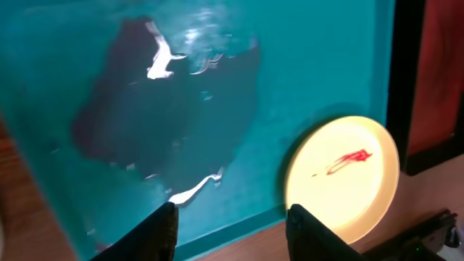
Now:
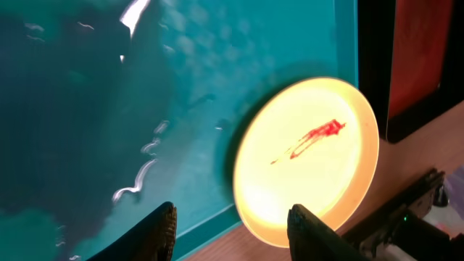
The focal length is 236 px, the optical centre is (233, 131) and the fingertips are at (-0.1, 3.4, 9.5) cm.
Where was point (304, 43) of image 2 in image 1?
[347, 89]
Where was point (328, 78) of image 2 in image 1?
[362, 117]
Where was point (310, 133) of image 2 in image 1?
[344, 157]
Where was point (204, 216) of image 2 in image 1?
[258, 209]
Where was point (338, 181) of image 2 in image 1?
[362, 201]
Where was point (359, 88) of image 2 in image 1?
[385, 127]
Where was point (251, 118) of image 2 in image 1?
[303, 139]
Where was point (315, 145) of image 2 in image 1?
[347, 167]
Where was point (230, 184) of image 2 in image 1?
[281, 187]
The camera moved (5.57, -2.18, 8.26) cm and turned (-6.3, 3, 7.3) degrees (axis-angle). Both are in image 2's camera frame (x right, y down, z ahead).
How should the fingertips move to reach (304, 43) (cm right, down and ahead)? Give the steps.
Same point in image 1: (347, 89)
Lens distortion: small
Corrected for the turn = (347, 89) rotated by (6.3, -3, -7.3) degrees = (327, 49)
Disparity in x = 327 − 304 = 23 px
Pixels from centre = 327 − 233 = 94 px
Depth = (focal length × move right − pixels from centre × move ahead) / disparity = (236 × 5.57 − 94 × 8.26) / 23 = (1314.52 − 776.44) / 23 = 538.08 / 23 = 23.4 cm
Right of the camera = (x − centre x) × depth / focal length = (304 − 233) × 23.4 / 236 = 7.0 cm
Down from the camera = (y − centre y) × depth / focal length = (43 − 131) × 23.4 / 236 = -8.7 cm
From the fingertips = (right, down, depth) − fingertips = (7.0, -8.7, 23.4) − (-0.1, 3.4, 9.5) = (7.1, -12.1, 13.9) cm
Between the fingers? no
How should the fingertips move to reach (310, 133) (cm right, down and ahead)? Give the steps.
Same point in image 1: (344, 157)
Lens distortion: small
Corrected for the turn = (344, 157) rotated by (6.3, -3, -7.3) degrees = (330, 118)
Disparity in x = 330 − 310 = 20 px
Pixels from centre = 330 − 233 = 97 px
Depth = (focal length × move right − pixels from centre × move ahead) / disparity = (236 × 5.57 − 97 × 8.26) / 20 = (1314.52 − 801.22) / 20 = 513.3 / 20 = 25.7 cm
Right of the camera = (x − centre x) × depth / focal length = (310 − 233) × 25.7 / 236 = 8.4 cm
Down from the camera = (y − centre y) × depth / focal length = (133 − 131) × 25.7 / 236 = 0.2 cm
From the fingertips = (right, down, depth) − fingertips = (8.4, 0.2, 25.7) − (-0.1, 3.4, 9.5) = (8.5, -3.2, 16.2) cm
Between the fingers? no
